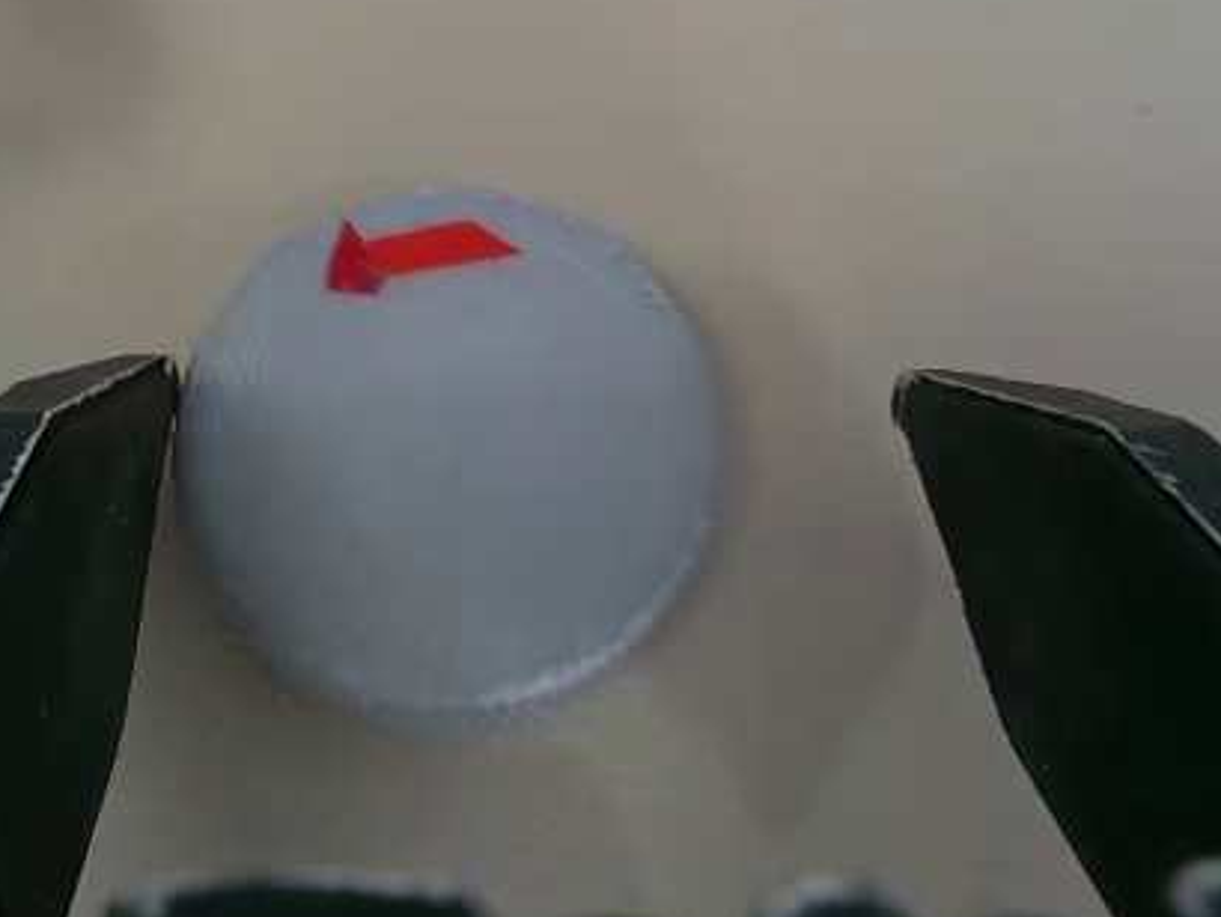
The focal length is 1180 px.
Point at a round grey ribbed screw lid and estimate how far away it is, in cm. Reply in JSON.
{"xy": [451, 465], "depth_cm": 9.5}
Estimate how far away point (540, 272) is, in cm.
10.4
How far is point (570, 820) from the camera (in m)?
0.092
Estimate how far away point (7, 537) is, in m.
0.066
